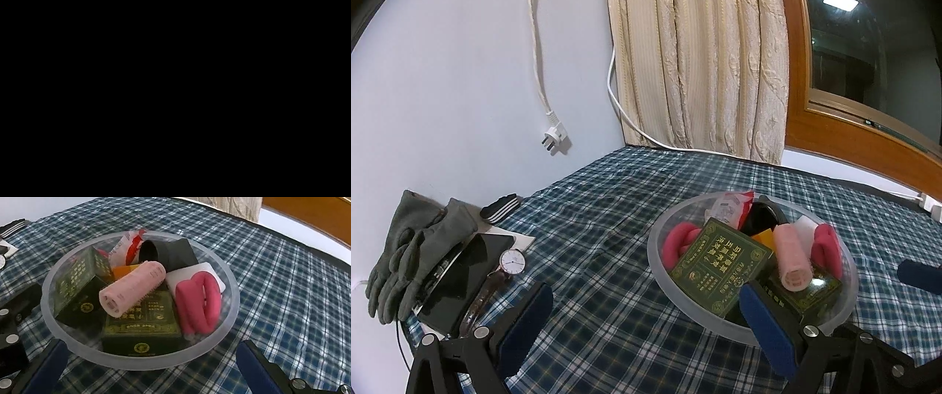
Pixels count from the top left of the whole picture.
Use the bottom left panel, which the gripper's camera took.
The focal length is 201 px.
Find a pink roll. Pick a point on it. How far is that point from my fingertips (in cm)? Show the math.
Where the fingertips would meet: at (152, 337), depth ≈ 12.9 cm
Pink roll: at (133, 288), depth ≈ 17.0 cm
Forward = object depth − fingertip depth = 17.0 − 12.9 = 4.1 cm
Right of the fingertips ≈ -1.6 cm
Down from the fingertips ≈ -3.1 cm
Straight-line distance = √(forward² + right² + down²) = √(4.1² + (-1.6)² + (-3.1)²) = 5.4 cm
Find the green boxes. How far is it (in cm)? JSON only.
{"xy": [142, 325], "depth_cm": 16.3}
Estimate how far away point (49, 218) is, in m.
0.445
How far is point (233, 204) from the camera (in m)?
0.479
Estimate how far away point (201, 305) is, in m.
0.176
